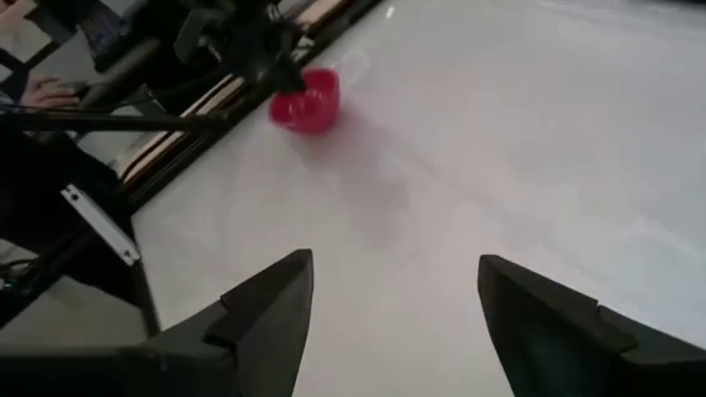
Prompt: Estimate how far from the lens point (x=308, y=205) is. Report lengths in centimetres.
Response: ~56.2 cm

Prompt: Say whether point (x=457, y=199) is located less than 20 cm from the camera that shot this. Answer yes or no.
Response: No

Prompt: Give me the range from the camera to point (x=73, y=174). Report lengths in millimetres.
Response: ~703 mm

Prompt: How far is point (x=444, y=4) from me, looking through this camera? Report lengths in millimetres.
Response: ~707 mm

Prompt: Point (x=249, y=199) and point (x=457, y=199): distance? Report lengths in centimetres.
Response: ~32.8 cm

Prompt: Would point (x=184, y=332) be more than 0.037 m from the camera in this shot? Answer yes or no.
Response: Yes

